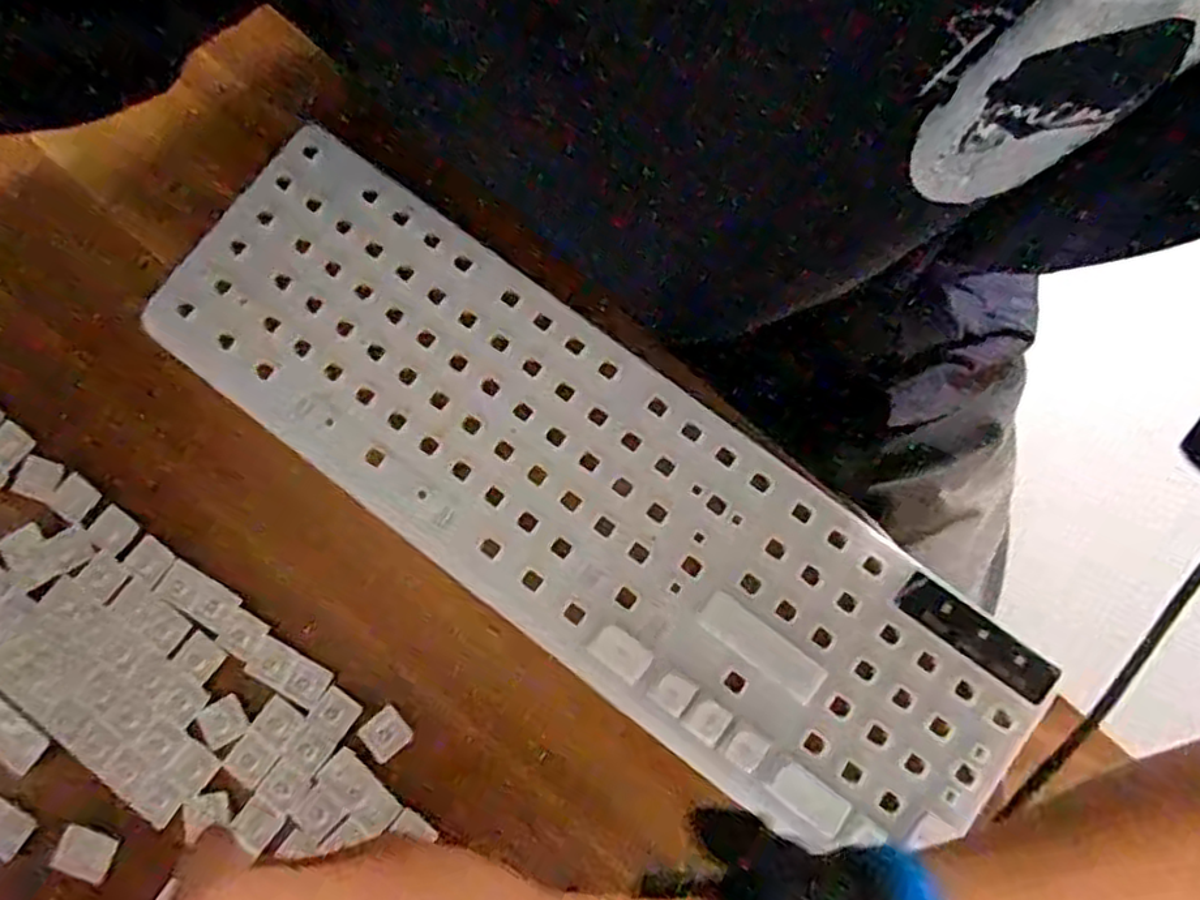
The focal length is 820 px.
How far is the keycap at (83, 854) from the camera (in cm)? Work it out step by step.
Edge pixels: (57, 843), (111, 863)
True size ≈ 2.4 cm
Apparent size = √((111 - 57)² + (863 - 843)²) = 58 px
Distance = focal length × true size / apparent size = 820 × 2.4 / 58 = 33.9 cm
